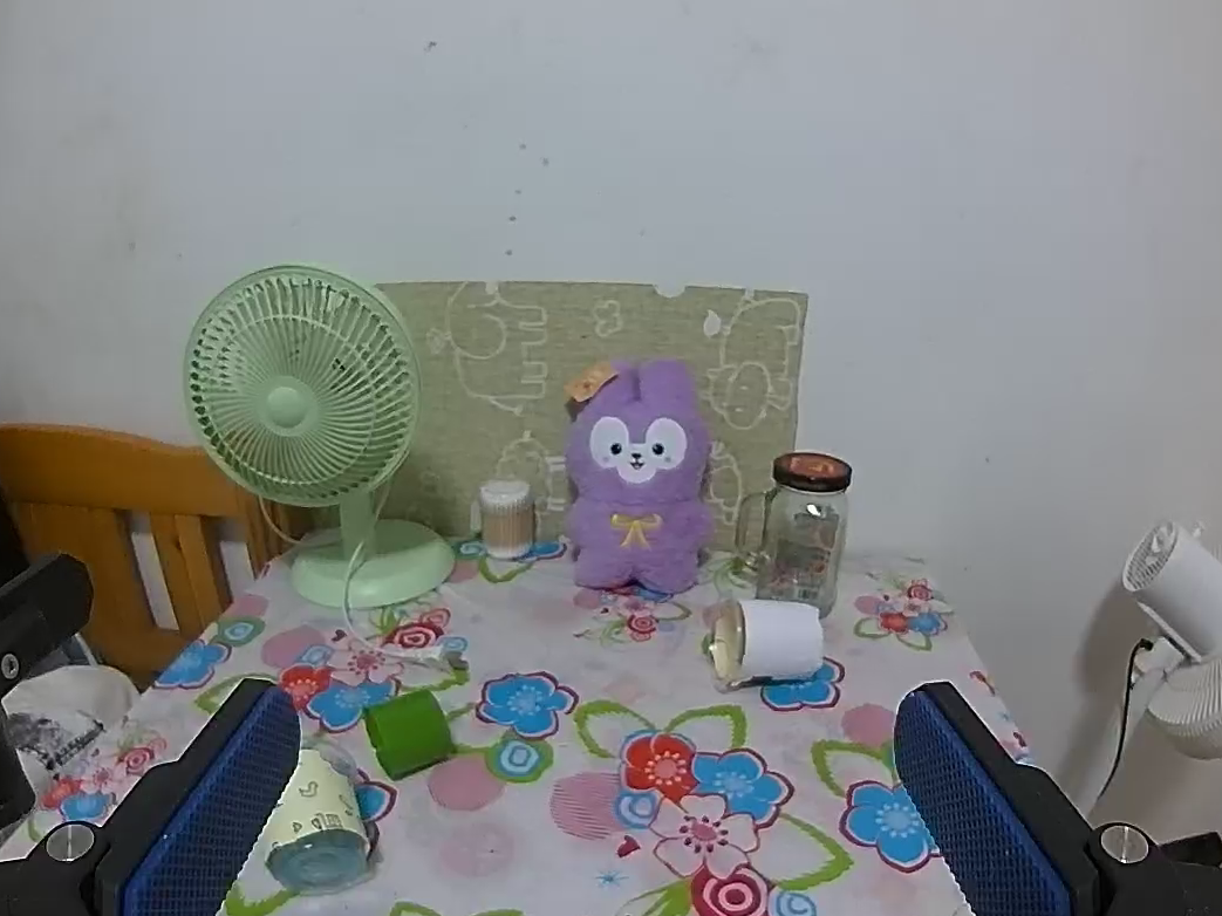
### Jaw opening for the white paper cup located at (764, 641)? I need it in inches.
2.5 inches

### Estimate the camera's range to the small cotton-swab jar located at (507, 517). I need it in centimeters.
75.0 centimeters

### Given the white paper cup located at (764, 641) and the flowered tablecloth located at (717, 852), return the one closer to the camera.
the flowered tablecloth

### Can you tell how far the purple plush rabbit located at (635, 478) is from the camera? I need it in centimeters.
66.9 centimeters

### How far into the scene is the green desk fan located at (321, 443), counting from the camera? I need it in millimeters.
566 millimeters

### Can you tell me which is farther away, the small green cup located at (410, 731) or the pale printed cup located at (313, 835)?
the small green cup

